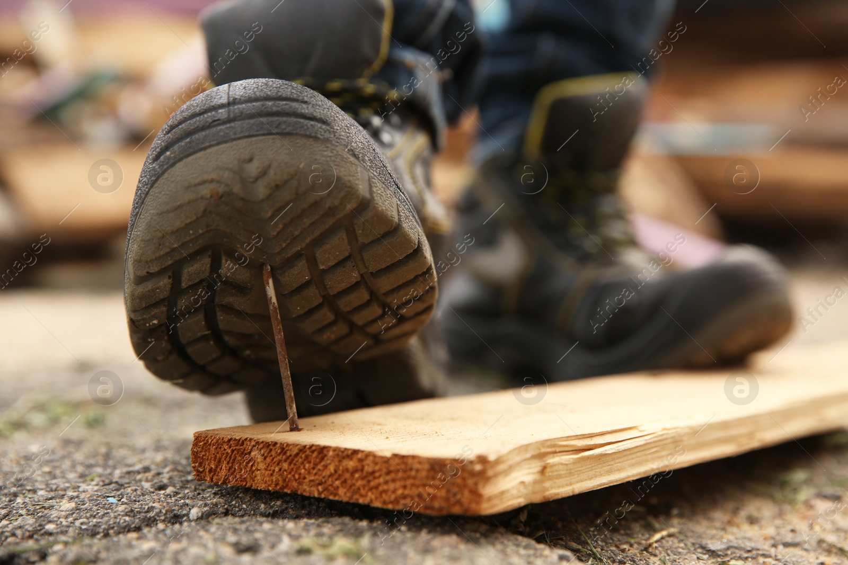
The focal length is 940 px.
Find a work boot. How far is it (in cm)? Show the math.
Pixel: (592, 259)
Endpoints: (475, 180), (740, 358)
Size in pixels = sqrt((740 - 475)^2 + (358 - 180)^2) = 319 px
Physical size ≈ 18.3 cm
Distance from the camera = focal length * physical size / size in pixels = 940 * 18.3 / 319 = 53.9 cm
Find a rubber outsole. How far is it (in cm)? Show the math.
Pixel: (275, 218)
Endpoints: (127, 259), (417, 224)
Size in pixels = sqrt((417 - 127)^2 + (259 - 224)^2) = 292 px
Physical size ≈ 10.4 cm
Distance from the camera = focal length * physical size / size in pixels = 940 * 10.4 / 292 = 33.5 cm
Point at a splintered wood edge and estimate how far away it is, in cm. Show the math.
Pixel: (342, 473)
Endpoints: (192, 455), (482, 493)
Size in pixels = sqrt((482 - 192)^2 + (493 - 455)^2) = 292 px
Physical size ≈ 10.4 cm
Distance from the camera = focal length * physical size / size in pixels = 940 * 10.4 / 292 = 33.5 cm
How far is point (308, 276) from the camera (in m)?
0.341
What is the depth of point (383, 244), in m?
0.337
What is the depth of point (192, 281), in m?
0.339
